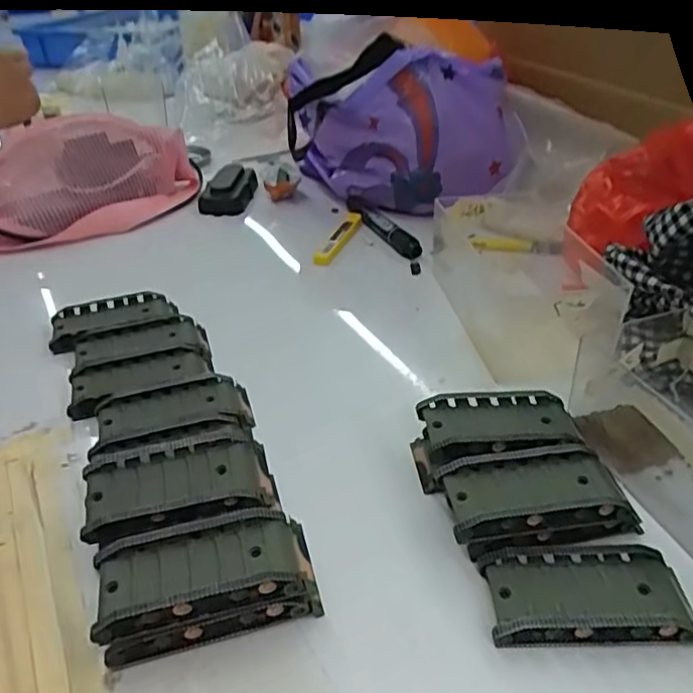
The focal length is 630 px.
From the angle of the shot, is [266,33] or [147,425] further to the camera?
[266,33]

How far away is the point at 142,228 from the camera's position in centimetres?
67.6

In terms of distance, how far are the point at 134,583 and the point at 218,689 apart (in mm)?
60

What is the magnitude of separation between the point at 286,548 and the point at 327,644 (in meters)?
0.048

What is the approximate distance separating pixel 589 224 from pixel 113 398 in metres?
0.391

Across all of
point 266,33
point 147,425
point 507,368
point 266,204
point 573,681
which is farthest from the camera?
point 266,33

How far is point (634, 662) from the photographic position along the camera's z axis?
0.939 feet

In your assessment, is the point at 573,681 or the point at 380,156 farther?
the point at 380,156

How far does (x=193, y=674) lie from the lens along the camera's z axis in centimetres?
28.5

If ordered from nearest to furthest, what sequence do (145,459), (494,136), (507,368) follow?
(145,459) → (507,368) → (494,136)

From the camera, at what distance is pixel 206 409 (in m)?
0.409

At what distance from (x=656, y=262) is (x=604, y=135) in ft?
0.810

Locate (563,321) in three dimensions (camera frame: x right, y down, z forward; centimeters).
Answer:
(14.6, -1.7, 42.5)

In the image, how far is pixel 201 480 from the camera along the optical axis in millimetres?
340

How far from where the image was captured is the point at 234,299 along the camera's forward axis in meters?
0.676

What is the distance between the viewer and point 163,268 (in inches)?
27.43

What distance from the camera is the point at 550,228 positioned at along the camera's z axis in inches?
24.56

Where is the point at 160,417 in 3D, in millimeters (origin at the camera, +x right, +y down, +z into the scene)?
(-117, 45, 396)

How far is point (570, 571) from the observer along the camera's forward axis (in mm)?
311

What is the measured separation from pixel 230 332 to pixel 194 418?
0.315 m

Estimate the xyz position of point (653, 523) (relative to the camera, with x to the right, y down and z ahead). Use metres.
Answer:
(0.168, 0.097, 0.345)

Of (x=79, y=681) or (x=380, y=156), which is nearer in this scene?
(x=79, y=681)

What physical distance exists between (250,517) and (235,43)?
91.4 cm
